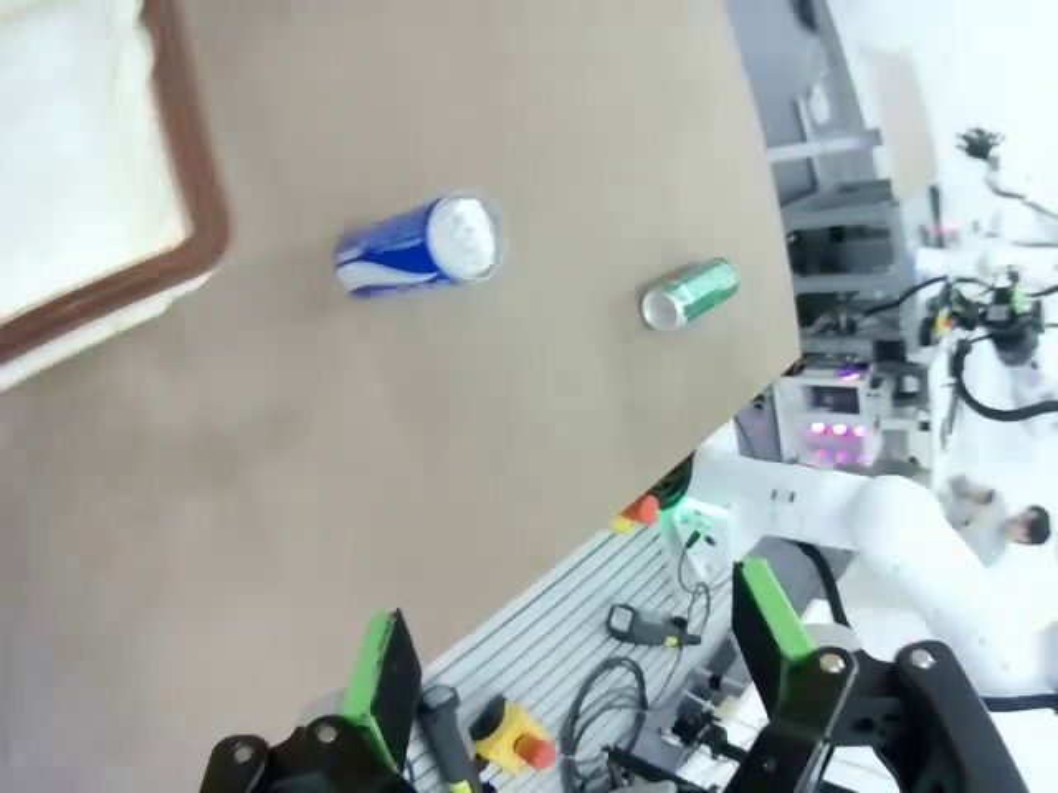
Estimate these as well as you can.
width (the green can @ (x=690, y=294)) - 48 mm
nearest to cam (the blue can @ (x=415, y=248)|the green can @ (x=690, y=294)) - the blue can
